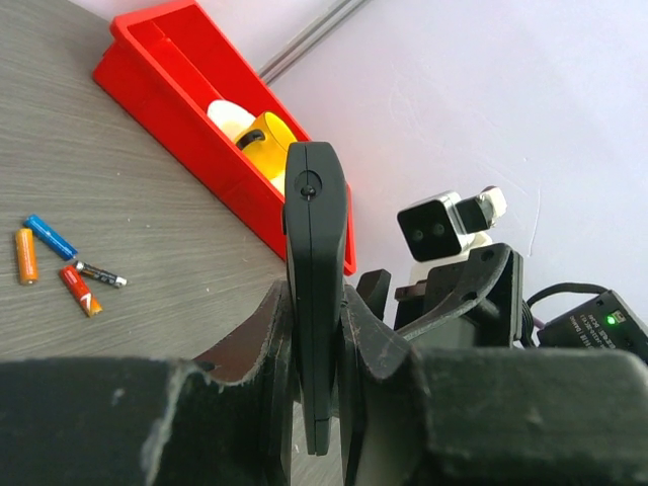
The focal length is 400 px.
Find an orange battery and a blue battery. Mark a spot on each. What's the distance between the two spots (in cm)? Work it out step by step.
Orange battery: at (71, 275), depth ≈ 30.0 cm
Blue battery: at (34, 223), depth ≈ 29.8 cm
Gap in the image plane ≈ 4.8 cm
Depth gap = 30.0 - 29.8 = 0.2 cm
Total distance = √(gap in the image plane² + depth gap²) = √(4.8² + 0.2²) = 4.8 cm
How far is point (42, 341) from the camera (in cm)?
26.8
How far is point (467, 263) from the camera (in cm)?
22.0
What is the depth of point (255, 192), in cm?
52.0
